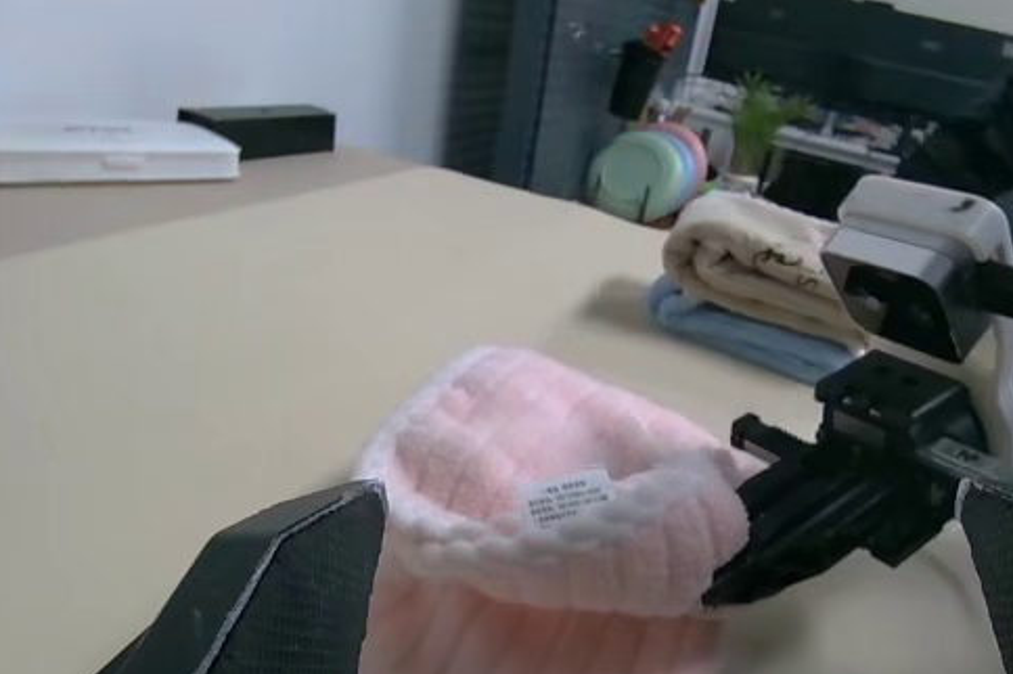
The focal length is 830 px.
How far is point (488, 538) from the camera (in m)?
0.233
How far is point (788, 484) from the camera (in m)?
0.281
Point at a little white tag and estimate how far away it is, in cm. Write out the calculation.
Position in the image: (557, 501)
Edges: (526, 509), (611, 487)
Span in pixels = sqrt((611 - 526)**2 + (509 - 487)**2) = 88 px
Real span ~ 2.6 cm
Distance = focal length * real span / span in pixels = 830 * 2.6 / 88 = 24.5 cm
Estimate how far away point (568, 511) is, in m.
0.241
